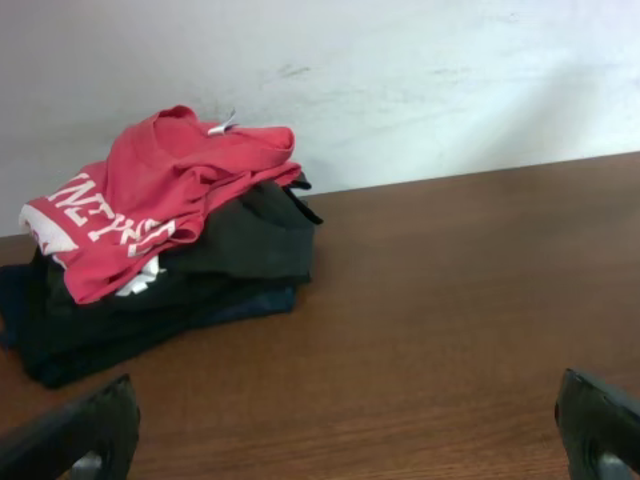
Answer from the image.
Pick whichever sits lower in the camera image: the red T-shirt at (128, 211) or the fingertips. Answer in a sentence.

In the camera image, the fingertips appear lower than the red T-shirt at (128, 211).

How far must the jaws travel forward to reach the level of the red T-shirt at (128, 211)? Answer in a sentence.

Ignoring sideways offset, the red T-shirt at (128, 211) is ahead of the fingertips along the gripper's pointing direction by 28.5 cm.

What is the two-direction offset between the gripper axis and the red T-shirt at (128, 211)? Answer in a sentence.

To line the gripper up with the red T-shirt at (128, 211) in its own frame, it should move 19.8 cm left and 7.3 cm down.

